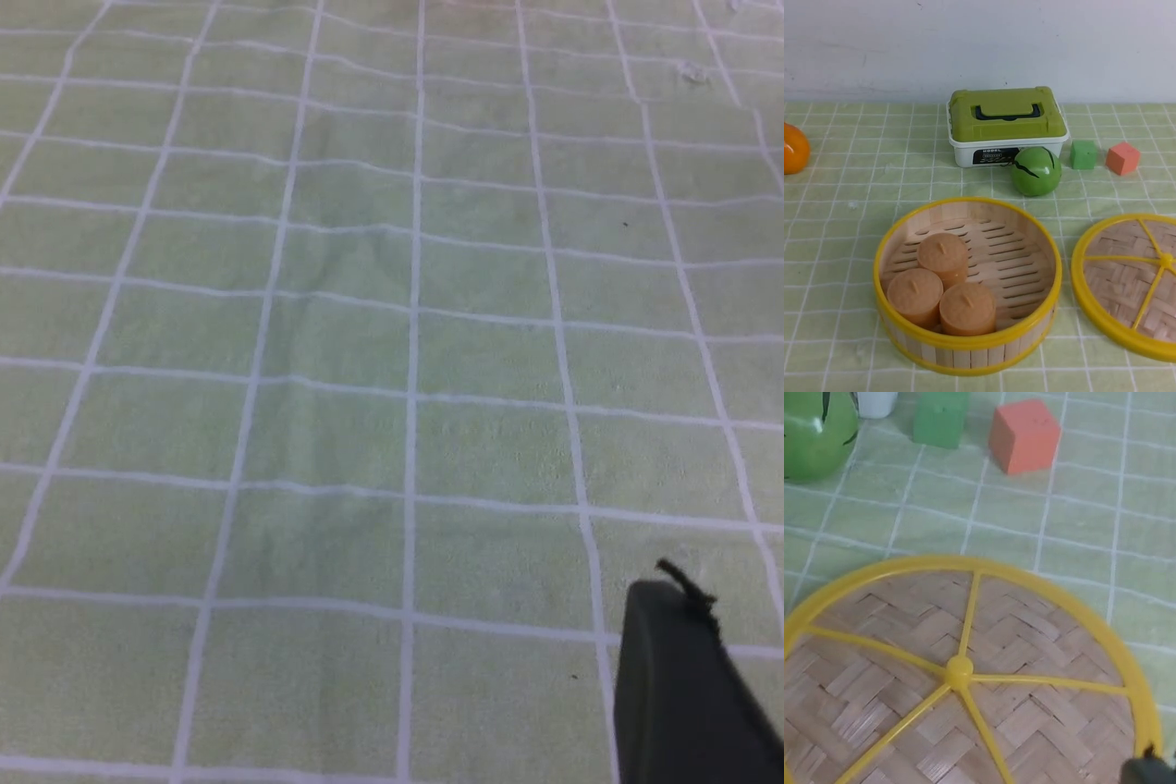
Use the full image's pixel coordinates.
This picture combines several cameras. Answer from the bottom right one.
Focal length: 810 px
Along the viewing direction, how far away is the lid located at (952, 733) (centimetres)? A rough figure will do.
Approximately 42 cm

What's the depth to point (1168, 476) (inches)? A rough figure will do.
Approximately 25 in

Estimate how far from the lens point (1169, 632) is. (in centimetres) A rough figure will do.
Approximately 53 cm

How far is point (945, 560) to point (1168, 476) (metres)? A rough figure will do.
Approximately 0.20 m

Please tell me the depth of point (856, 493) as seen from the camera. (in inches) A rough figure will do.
Approximately 23 in

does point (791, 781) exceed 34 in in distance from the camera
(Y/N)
N

